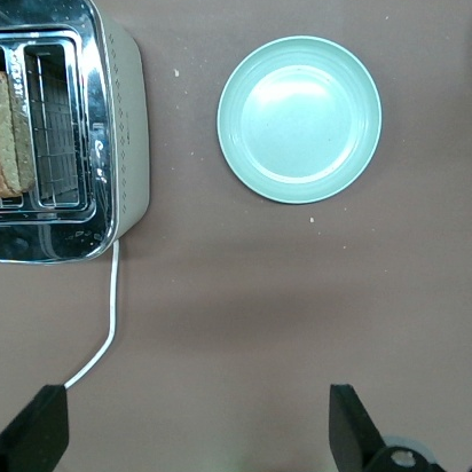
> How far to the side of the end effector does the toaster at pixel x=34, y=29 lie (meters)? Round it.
Looks like 0.15m to the left.
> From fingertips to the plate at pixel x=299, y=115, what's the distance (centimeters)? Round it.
Roughly 45cm.
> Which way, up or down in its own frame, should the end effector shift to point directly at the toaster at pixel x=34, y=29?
Move up.
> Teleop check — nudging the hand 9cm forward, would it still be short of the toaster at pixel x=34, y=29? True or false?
true
